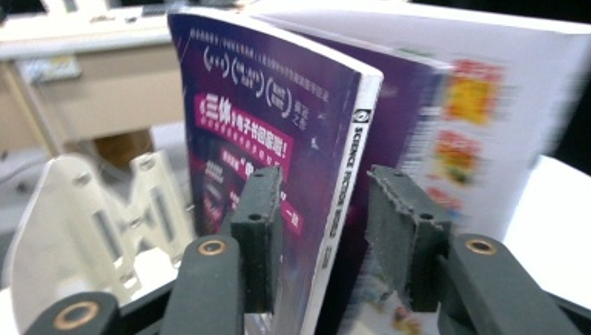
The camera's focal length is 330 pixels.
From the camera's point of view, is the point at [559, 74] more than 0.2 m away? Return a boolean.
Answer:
False
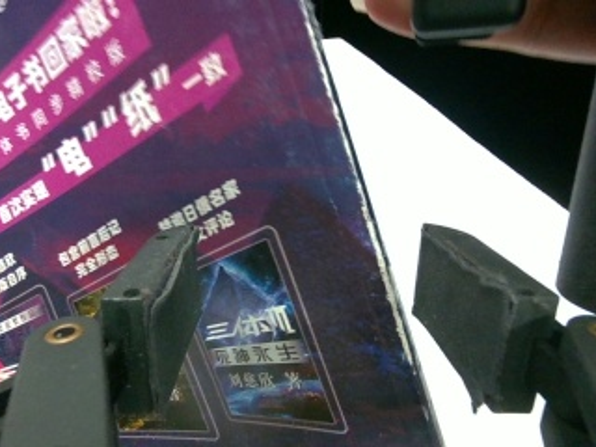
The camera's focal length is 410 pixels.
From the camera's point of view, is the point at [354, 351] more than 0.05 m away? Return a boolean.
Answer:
True
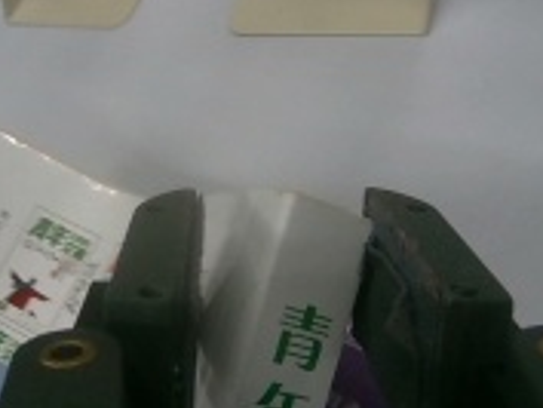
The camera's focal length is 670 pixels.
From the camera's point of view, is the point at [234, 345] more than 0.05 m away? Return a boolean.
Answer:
True
